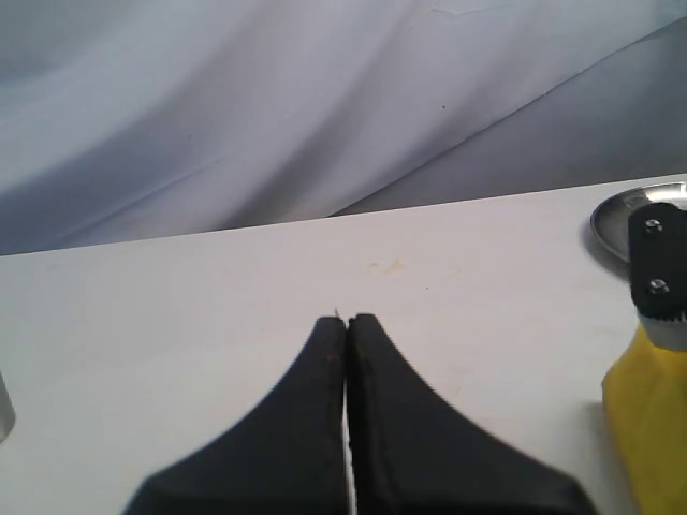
[request] Say the depth of the point at (167, 57). Give it in cm.
[reply] 62.8
[request] Looking at this photo, what's the depth of the point at (179, 313)? Give it in cm.
[reply] 45.4
[request] Need depth of the point at (570, 166) from the camera. Give it in cm.
[reply] 76.0
[request] Which is farther out, the point at (436, 347) or the point at (608, 37)?
[reply] point at (608, 37)
[request] camera to the point at (127, 31) distance pls
Give it in cm.
[reply] 61.3
[request] I'd like to know the distance between the point at (608, 37) and the point at (179, 313). Give it in cm.
[reply] 60.4
[request] distance camera the point at (313, 40)
Give it in cm.
[reply] 63.6
